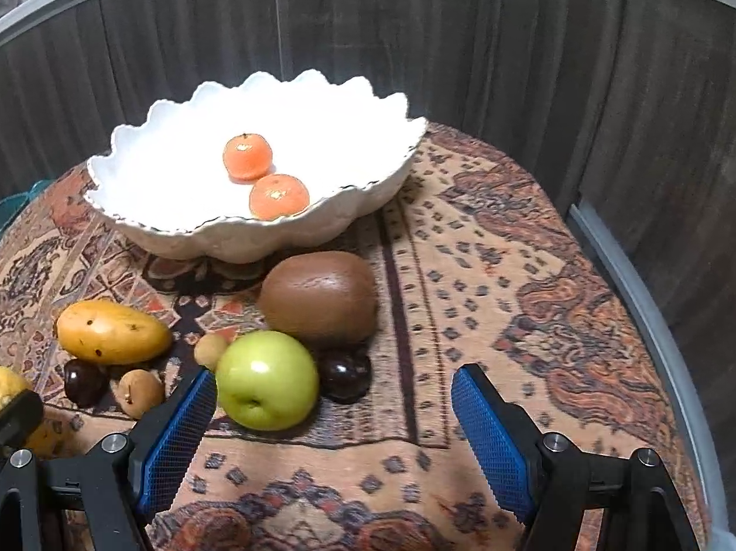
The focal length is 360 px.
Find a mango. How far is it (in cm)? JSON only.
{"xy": [112, 331], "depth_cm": 16.7}
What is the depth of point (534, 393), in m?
0.169
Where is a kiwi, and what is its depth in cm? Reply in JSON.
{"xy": [319, 296], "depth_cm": 17.1}
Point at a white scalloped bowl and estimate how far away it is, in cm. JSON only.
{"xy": [210, 233], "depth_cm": 18.2}
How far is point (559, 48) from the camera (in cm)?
37.0
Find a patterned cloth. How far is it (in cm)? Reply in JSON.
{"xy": [475, 277], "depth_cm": 23.4}
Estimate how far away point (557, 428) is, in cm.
15.2
